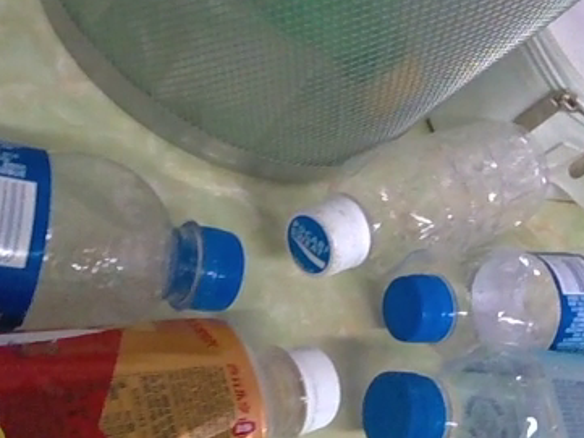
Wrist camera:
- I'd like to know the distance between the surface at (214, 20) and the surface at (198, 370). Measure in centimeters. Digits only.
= 12.5
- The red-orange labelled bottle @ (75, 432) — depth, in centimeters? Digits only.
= 15.1
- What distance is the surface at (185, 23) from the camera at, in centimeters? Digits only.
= 23.5
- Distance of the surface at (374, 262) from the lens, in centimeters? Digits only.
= 27.5
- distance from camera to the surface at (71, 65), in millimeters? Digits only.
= 278
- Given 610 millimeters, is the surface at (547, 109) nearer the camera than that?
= Yes
